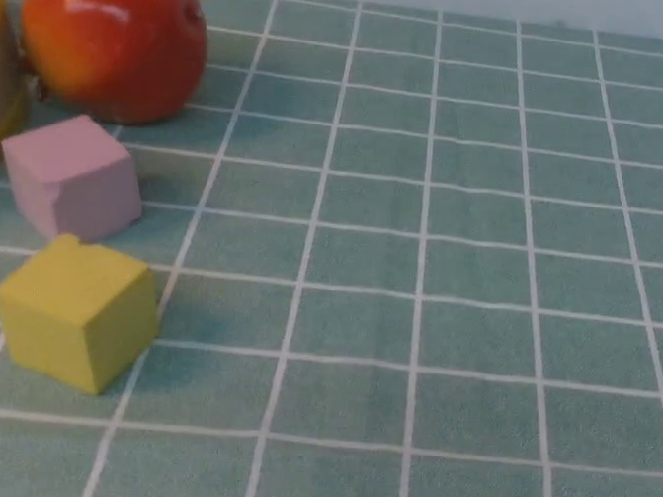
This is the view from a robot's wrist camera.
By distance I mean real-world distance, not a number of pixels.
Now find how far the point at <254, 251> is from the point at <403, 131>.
about 11.7 centimeters
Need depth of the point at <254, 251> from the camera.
about 38.1 centimeters
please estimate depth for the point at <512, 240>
about 39.1 centimeters
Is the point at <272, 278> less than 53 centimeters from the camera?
yes
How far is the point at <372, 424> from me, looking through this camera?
about 31.0 centimeters
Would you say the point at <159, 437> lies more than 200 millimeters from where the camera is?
yes
